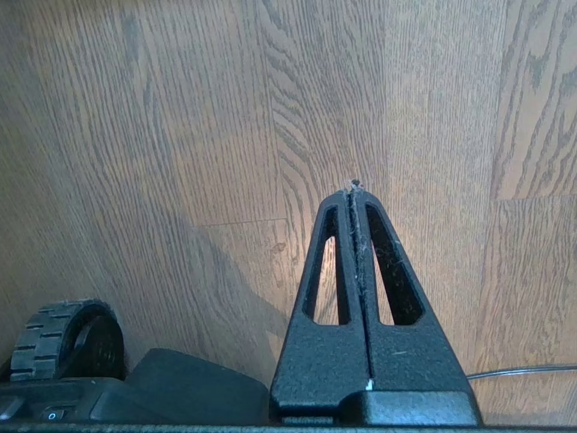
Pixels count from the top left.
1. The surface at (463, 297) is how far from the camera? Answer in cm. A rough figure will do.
The depth is 49 centimetres.
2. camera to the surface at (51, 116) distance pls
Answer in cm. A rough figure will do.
The camera is 45 centimetres from the surface at (51, 116).
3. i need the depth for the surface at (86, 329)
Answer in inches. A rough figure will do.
19 inches from the camera.
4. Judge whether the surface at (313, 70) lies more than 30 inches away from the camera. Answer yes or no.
No
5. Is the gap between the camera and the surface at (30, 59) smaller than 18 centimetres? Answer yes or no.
No
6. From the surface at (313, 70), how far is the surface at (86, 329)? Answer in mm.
Around 397 millimetres, point to point.
